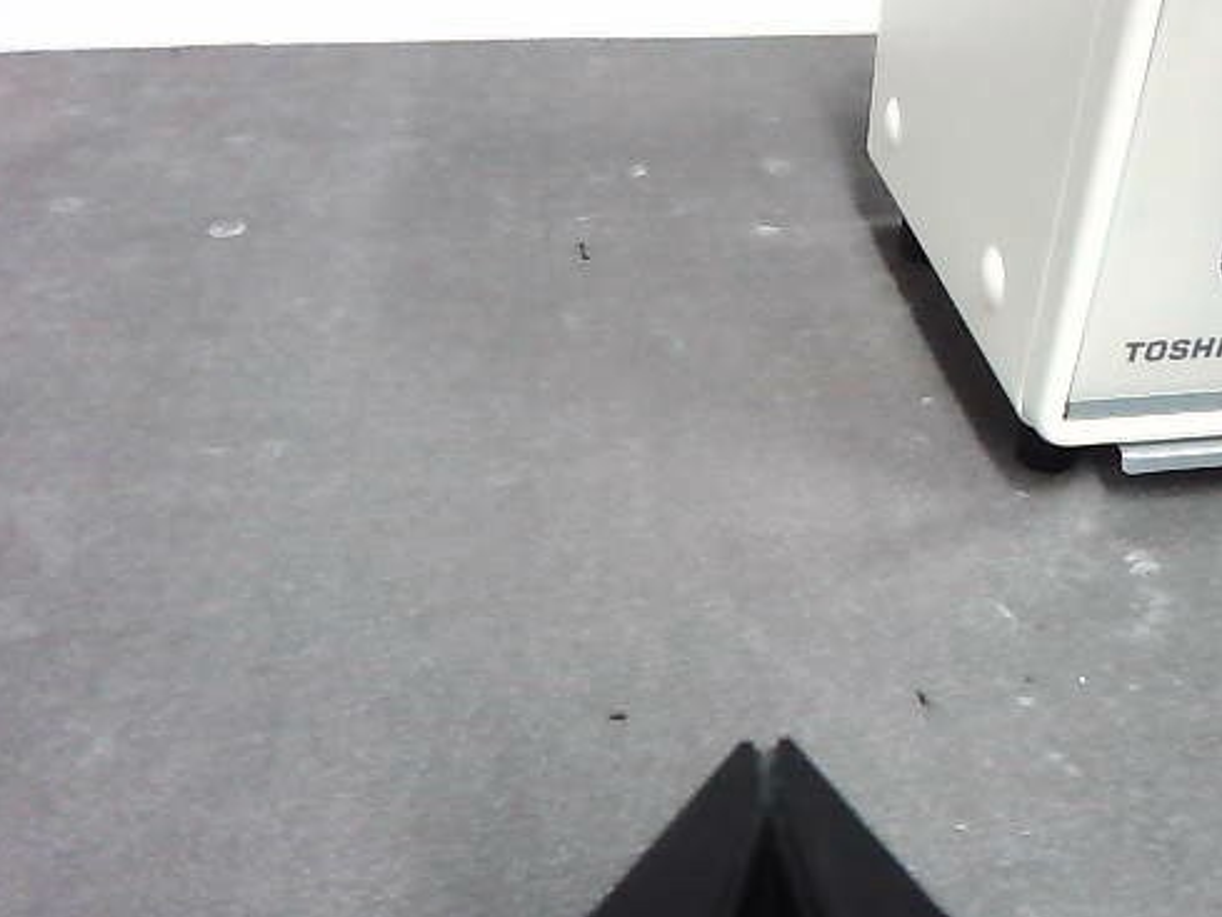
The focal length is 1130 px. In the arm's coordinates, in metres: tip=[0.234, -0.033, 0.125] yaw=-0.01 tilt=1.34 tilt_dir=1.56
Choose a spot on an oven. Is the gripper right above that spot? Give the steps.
Oven: at (1125, 176)
Where the gripper would land: below the image
Error right in the image: about 0.084 m
Error up in the image: about 0.181 m
Image right, in the arm's axes = (cos(yaw), sin(yaw)) = (cos(-0.01), sin(-0.01)) = (1.000, -0.010)
Image up, in the arm's axes = (-sin(yaw), cos(yaw)) = (0.010, 1.000)
Move = error right * image right + error up * image up = 0.084 * (1.000, -0.010) + 0.181 * (0.010, 1.000) = (0.086, 0.180) m
Goal = tip + move = (0.234, -0.033) + (0.086, 0.180) = (0.320, 0.147) m
Distance to move = sqrt(0.086^2 + 0.180^2) = 0.199 m
Lined up (within 0.02 m)? 0.199 >= 0.02, so no
